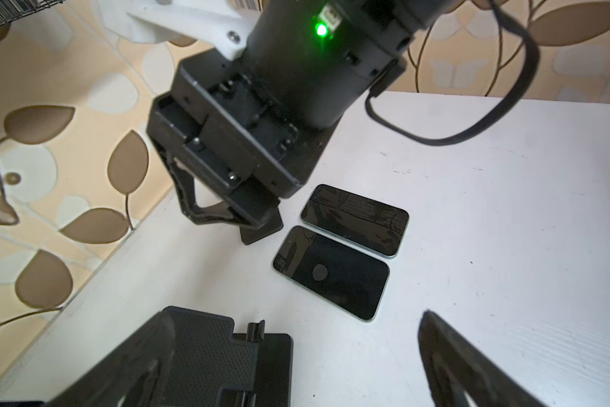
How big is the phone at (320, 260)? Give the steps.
Actual size ≈ 14.5 cm
Endpoints: (284, 240), (381, 295)
Apparent size = √((381 - 284)² + (295 - 240)²) = 112 px
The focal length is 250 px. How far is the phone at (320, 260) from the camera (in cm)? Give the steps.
Depth = focal length × actual size / apparent size = 250 × 14.5 / 112 = 32.4 cm
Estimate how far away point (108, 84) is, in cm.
42.9
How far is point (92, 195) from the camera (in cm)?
44.5
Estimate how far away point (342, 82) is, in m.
0.097
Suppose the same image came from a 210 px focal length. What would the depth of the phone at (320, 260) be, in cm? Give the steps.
Depth = focal length × actual size / apparent size = 210 × 14.5 / 112 = 27.2 cm
